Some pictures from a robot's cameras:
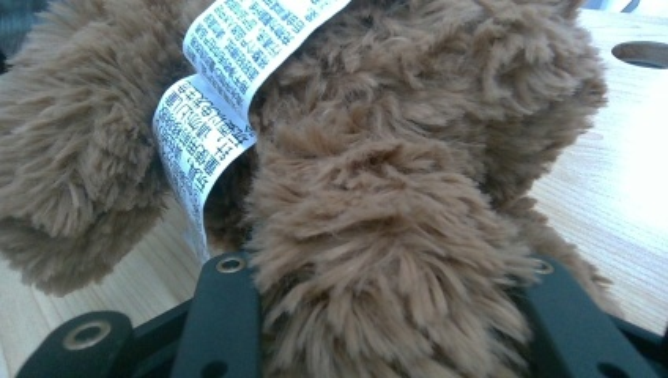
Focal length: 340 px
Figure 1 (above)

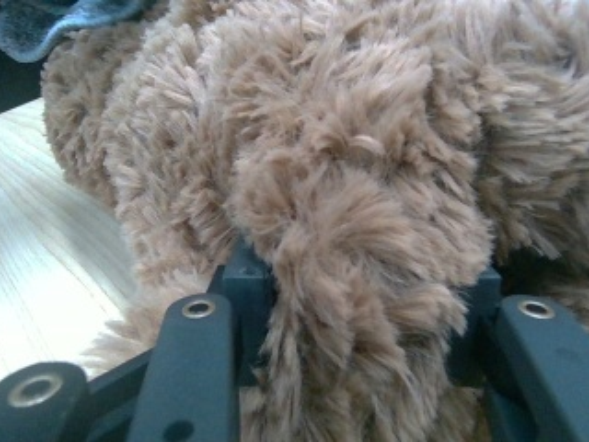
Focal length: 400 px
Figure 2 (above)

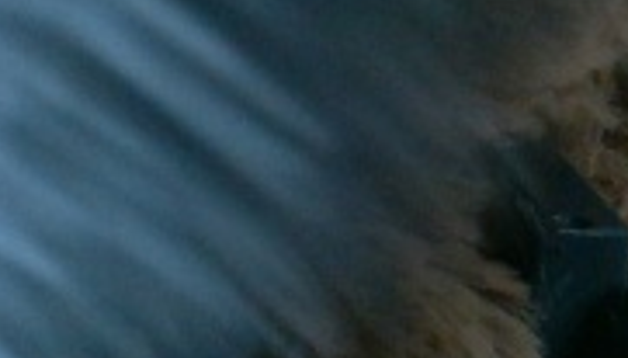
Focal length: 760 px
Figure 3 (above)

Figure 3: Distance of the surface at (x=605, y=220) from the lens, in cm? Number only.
7.7
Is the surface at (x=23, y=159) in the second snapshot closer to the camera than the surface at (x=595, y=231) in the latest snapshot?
No.
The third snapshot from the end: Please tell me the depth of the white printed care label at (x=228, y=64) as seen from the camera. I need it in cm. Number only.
8.9
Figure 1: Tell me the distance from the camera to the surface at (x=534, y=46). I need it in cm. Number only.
7.5
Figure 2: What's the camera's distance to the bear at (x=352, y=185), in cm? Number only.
7.9
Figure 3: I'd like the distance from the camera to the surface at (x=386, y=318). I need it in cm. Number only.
7.6
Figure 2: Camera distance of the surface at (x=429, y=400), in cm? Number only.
7.5
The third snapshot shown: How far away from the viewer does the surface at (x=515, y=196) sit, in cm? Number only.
8.2
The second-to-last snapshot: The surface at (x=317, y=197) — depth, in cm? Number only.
8.0
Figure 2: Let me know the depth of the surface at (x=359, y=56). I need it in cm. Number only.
8.4
